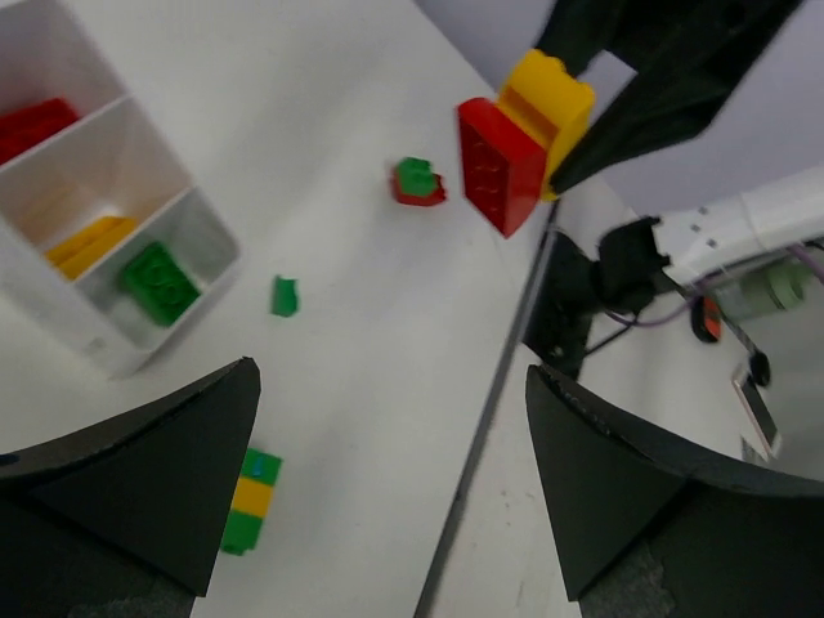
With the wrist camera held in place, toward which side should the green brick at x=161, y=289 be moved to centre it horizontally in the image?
right
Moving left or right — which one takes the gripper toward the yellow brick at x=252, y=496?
left
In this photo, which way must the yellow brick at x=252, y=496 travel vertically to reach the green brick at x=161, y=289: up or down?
up
